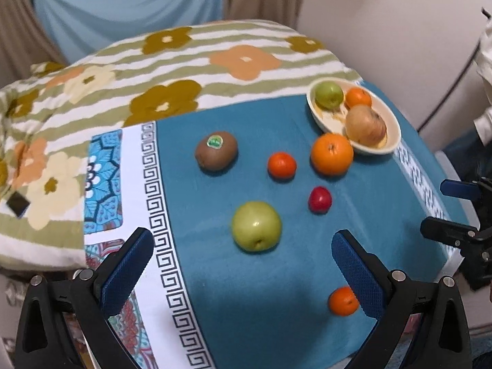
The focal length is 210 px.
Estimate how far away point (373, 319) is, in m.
0.17
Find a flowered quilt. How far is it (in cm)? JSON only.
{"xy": [63, 193], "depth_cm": 41.2}
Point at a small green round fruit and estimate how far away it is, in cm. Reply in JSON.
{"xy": [329, 94], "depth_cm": 33.7}
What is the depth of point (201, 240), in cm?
23.4
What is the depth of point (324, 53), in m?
0.84
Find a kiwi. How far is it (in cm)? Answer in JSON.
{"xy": [217, 149], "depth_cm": 26.4}
